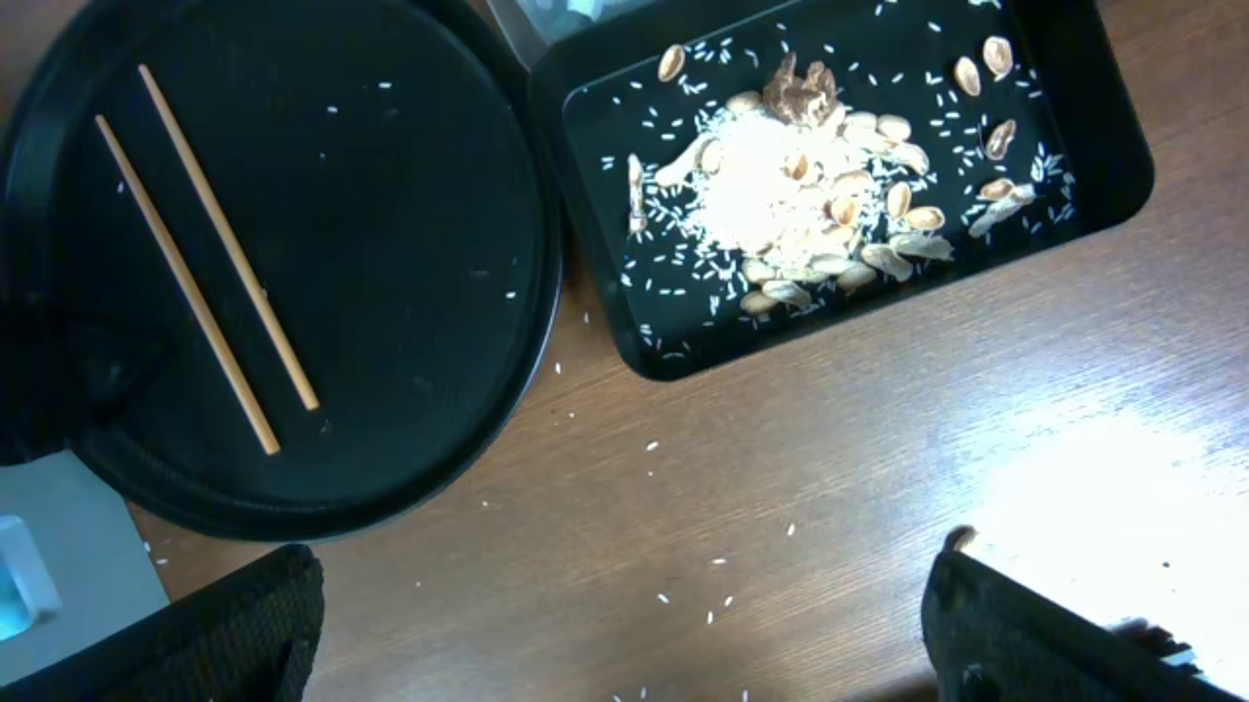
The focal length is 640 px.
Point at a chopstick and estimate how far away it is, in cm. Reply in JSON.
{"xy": [166, 244], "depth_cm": 39.9}
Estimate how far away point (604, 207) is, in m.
0.366
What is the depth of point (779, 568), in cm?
36.2
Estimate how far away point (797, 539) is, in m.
0.360
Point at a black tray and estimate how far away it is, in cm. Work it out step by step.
Position in the image: (1078, 117)
Endpoints: (574, 224), (1106, 37)
Apparent span = sqrt((1106 - 574)**2 + (224 - 37)**2) = 564 px
True span ~ 27.3 cm
Depth = focal length * true span / apparent span = 640 * 27.3 / 564 = 31.0 cm
